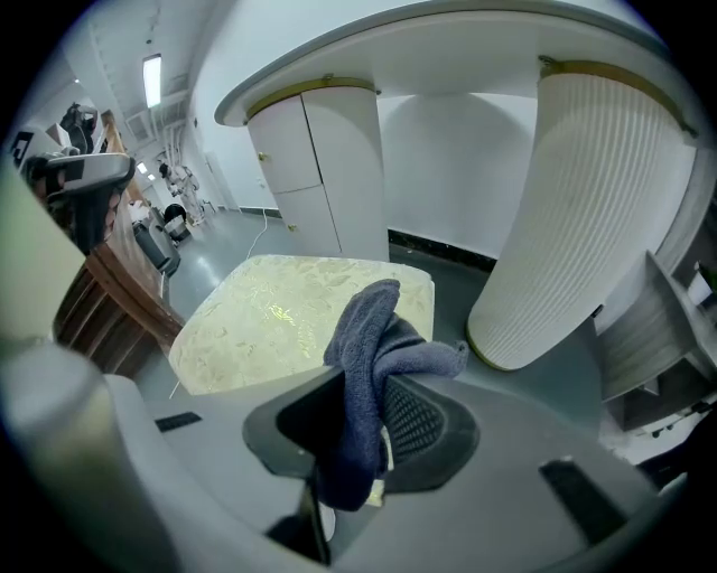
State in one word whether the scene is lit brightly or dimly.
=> Brightly
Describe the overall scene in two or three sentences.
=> A gripper holds a dark blue-grey cloth above a cream patterned surface in an indoor room. Behind it, a white curved counter rests on a cabinet with small gold knobs and a ribbed column with gold trim. On the left, the room stretches back past brown wooden furniture and assorted equipment under ceiling lights.
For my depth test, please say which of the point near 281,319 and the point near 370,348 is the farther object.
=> Of the point near 281,319 and the point near 370,348, the camera is farther from the point near 281,319.
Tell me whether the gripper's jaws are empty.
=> No, the jaws are holding a piece of fabric.
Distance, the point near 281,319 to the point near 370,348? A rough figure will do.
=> Going straight from the point near 281,319 to the point near 370,348 covers 0.12 metres.
